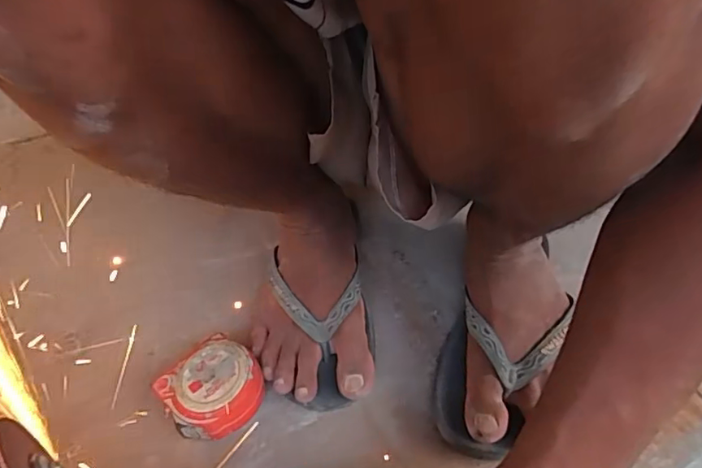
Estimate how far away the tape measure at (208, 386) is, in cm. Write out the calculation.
Edges: (175, 425), (255, 358)
Real size ~ 8.6 cm
Size in pixels = sqrt((255 - 175)**2 + (425 - 358)**2) = 104 px
Focal length ~ 520 px
Depth = focal length * real size / size in pixels = 520 * 8.6 / 104 = 43.0 cm
